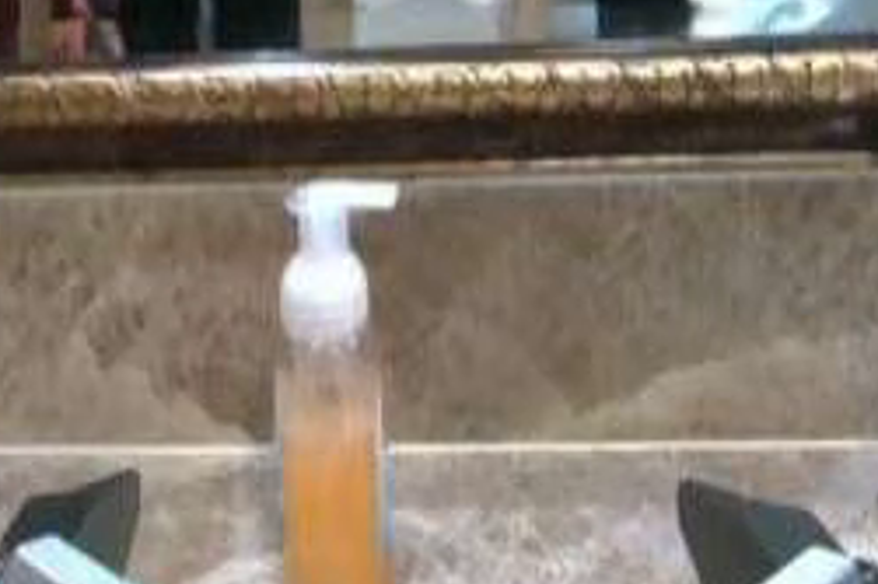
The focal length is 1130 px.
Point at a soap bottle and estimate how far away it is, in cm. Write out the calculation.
Position in the image: (327, 379)
Endpoints: (277, 407), (382, 409)
Span in pixels = sqrt((382 - 277)^2 + (409 - 407)^2) = 105 px
Physical span: about 4.0 cm
Distance from the camera = focal length * physical span / span in pixels = 1130 * 4.0 / 105 = 43.0 cm
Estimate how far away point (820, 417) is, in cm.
51.2
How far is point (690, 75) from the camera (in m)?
0.487
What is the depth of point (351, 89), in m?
0.499
